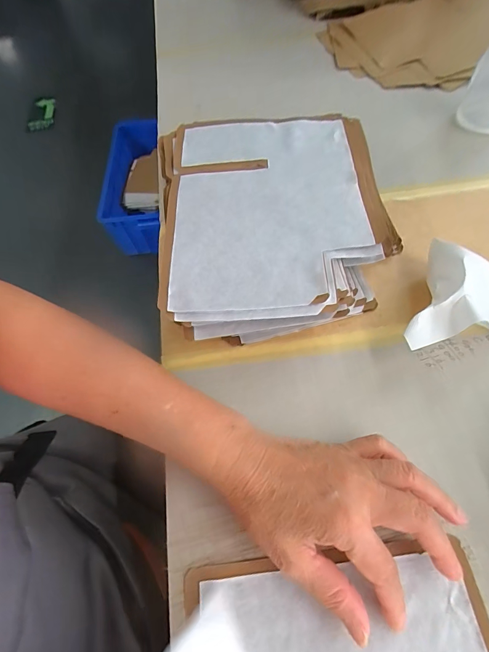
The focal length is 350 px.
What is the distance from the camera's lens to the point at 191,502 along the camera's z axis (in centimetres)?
26.9

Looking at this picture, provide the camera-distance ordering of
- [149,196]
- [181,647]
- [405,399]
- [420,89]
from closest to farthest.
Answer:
[181,647] < [405,399] < [420,89] < [149,196]

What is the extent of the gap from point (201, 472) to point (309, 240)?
0.211 meters

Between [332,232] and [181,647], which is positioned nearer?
[181,647]

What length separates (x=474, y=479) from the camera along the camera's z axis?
27.4 cm

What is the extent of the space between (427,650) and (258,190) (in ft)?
1.233

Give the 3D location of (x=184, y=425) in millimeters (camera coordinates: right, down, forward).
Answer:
(-41, 68, 242)

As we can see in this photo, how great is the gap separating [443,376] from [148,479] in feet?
1.032

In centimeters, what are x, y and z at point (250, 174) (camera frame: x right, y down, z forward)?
(0.6, -15.6, 36.4)

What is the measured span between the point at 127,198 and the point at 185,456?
3.929 ft

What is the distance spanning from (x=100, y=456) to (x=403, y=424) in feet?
1.000

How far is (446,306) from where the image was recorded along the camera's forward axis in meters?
0.287

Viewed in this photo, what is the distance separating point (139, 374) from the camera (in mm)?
254

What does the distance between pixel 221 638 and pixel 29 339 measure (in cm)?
22.9

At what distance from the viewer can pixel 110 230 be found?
1153 millimetres

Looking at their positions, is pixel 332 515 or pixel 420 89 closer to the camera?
pixel 332 515

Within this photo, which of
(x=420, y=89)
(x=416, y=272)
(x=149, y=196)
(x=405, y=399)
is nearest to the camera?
(x=405, y=399)

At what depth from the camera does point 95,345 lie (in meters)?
0.253

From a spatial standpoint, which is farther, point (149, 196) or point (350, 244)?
point (149, 196)

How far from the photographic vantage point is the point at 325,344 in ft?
1.070

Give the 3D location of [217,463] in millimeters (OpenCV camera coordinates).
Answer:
(-18, 91, 234)

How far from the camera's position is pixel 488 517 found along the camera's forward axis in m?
0.261

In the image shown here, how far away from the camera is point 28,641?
21.9 centimetres
